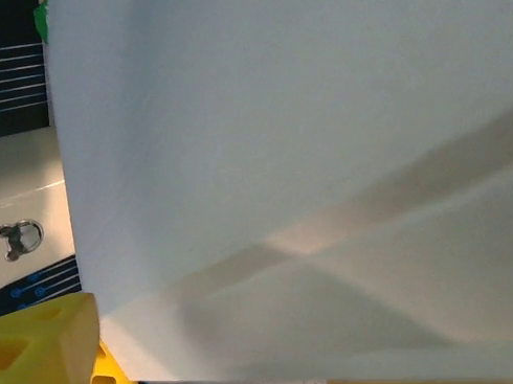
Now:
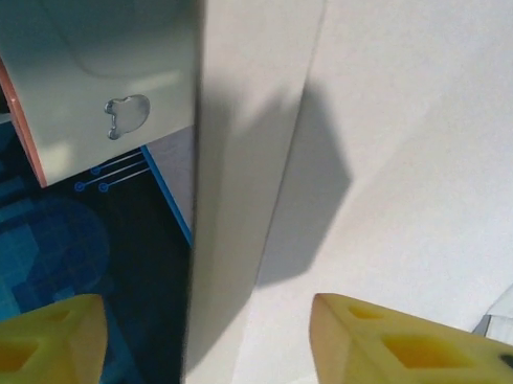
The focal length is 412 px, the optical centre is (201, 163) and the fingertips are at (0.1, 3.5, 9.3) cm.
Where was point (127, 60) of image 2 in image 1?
[13, 190]
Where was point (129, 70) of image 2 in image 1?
[15, 198]
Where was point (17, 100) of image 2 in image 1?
out of view
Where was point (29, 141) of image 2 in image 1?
out of view
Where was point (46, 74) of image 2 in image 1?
out of view
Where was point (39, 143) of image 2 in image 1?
out of view
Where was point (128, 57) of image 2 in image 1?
[14, 188]
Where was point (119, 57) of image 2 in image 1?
[7, 188]
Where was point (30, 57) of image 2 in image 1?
out of view
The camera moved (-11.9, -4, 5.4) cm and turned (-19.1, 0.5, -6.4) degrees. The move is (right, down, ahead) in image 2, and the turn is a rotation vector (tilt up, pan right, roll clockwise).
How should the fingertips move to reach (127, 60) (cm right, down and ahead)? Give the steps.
Match in image 1: (13, 190)
Lens distortion: small
Without the rotation = (13, 190) rotated by (19.1, -0.5, 6.4) degrees = (6, 27)
Shift in x = 6 - 127 = -121 px
Pixels from centre = 6 - 201 = -195 px
Depth = (focal length * move right - pixels from centre * move ahead) / shift = (412 * (-11.9) - (-195) * 5.4) / (-121) = (-4902.8 - (-1053)) / (-121) = -3849.8 / (-121) = 31.8 cm
Right of the camera = (x - centre x) * depth / focal length = (127 - 201) * 31.8 / 412 = -5.7 cm
Down from the camera = (y - centre y) * depth / focal length = (60 - 163) * 31.8 / 412 = -8.0 cm
Offset = (right, down, depth) - fingertips = (-5.7, -8.0, 31.8) - (0.1, 3.5, 9.3) = (-5.8, -11.5, 22.5) cm
Between the fingers? no
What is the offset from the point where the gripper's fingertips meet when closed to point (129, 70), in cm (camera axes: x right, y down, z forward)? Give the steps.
Match in image 1: (15, 198)
Lens distortion: small
Without the rotation = (15, 198) rotated by (19.1, -0.5, 6.4) degrees = (9, 36)
Shift in x = 9 - 129 = -120 px
Pixels from centre = 9 - 201 = -192 px
Depth = (focal length * move right - pixels from centre * move ahead) / shift = (412 * (-11.9) - (-192) * 5.4) / (-120) = (-4902.8 - (-1036.8)) / (-120) = -3866 / (-120) = 32.2 cm
Right of the camera = (x - centre x) * depth / focal length = (129 - 201) * 32.2 / 412 = -5.6 cm
Down from the camera = (y - centre y) * depth / focal length = (70 - 163) * 32.2 / 412 = -7.3 cm
Offset = (right, down, depth) - fingertips = (-5.6, -7.3, 32.2) - (0.1, 3.5, 9.3) = (-5.7, -10.8, 22.9) cm
Between the fingers? no
